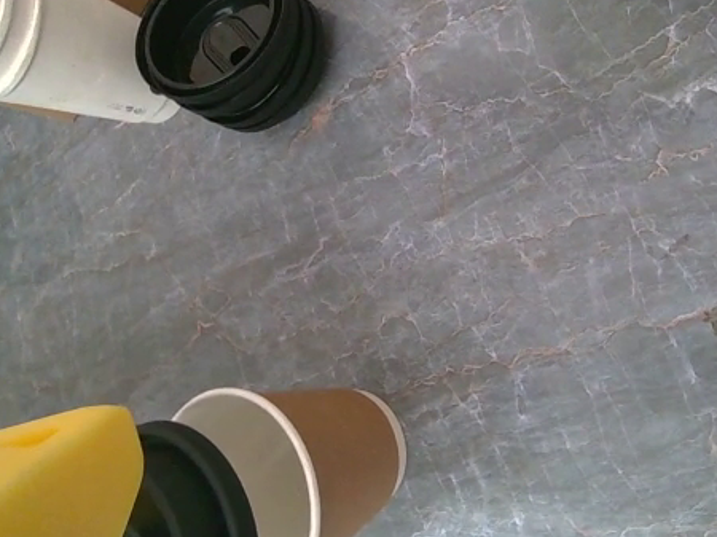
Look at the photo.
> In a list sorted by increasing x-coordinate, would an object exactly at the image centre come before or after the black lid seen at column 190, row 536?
after
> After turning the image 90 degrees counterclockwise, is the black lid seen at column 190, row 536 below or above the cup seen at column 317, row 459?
below
